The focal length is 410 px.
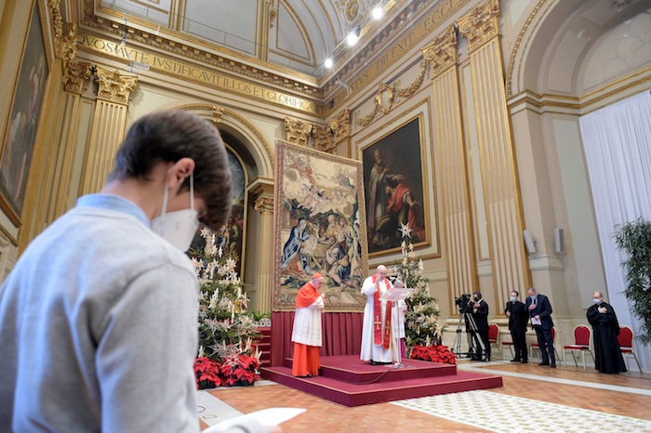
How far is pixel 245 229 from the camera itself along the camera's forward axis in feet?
48.1

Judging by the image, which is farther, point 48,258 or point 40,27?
point 40,27

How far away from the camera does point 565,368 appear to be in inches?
289

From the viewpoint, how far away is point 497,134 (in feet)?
31.2

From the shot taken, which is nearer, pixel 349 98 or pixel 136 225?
pixel 136 225

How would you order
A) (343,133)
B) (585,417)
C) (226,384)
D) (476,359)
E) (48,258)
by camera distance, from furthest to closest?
1. (343,133)
2. (476,359)
3. (226,384)
4. (585,417)
5. (48,258)

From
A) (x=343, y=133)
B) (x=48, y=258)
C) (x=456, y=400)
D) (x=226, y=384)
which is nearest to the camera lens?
(x=48, y=258)

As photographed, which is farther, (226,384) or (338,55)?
(338,55)

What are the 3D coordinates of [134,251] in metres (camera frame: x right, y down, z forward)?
(-0.29, 0.05, 0.63)

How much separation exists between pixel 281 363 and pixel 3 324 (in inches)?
291

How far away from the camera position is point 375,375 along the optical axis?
5633 mm

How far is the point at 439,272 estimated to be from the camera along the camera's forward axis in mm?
10555

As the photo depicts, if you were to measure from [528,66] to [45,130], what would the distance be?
36.2 feet

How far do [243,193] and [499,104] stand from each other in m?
9.15

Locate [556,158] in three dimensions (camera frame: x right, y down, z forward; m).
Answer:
(5.16, -1.30, 9.25)

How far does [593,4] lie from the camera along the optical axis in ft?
29.8

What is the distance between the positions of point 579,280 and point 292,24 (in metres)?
13.6

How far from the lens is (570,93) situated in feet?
32.3

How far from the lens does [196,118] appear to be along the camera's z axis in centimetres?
82

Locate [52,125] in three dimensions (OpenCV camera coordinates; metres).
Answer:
(-6.86, -2.28, 10.41)

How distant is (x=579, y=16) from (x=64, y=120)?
13078 mm

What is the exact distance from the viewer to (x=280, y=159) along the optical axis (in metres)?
8.84

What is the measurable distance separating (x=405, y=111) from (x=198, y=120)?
12.3 metres
